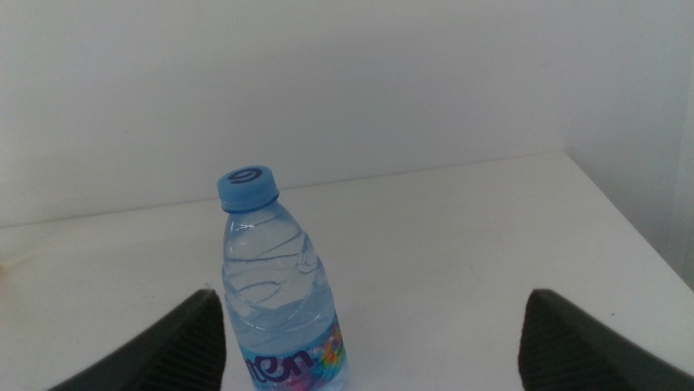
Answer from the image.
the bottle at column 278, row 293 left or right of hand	Left
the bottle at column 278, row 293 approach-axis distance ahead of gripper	14cm
